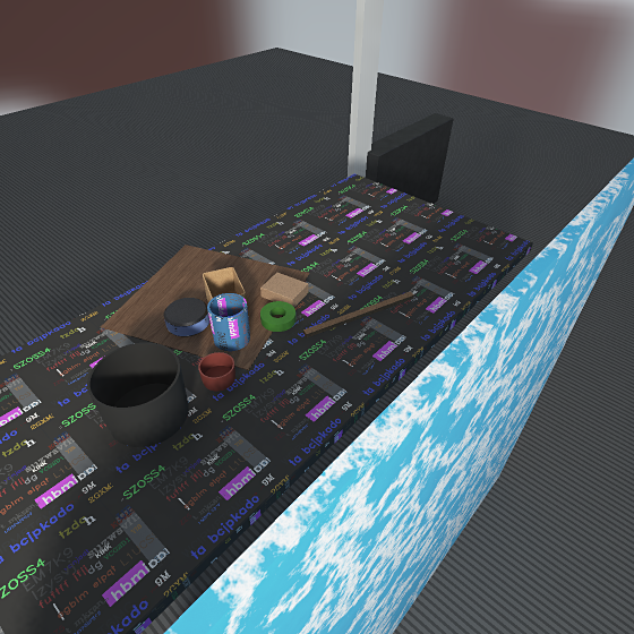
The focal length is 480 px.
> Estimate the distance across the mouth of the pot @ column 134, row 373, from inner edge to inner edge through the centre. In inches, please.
5.0
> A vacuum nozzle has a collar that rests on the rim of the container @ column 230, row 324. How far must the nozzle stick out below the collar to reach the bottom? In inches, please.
3.1
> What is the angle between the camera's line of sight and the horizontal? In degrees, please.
42
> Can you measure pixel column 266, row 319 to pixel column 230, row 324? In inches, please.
4.0
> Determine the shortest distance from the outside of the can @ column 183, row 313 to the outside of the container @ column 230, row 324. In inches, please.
0.9
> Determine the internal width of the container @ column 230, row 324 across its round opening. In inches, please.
2.5
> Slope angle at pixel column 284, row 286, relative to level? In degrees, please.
0
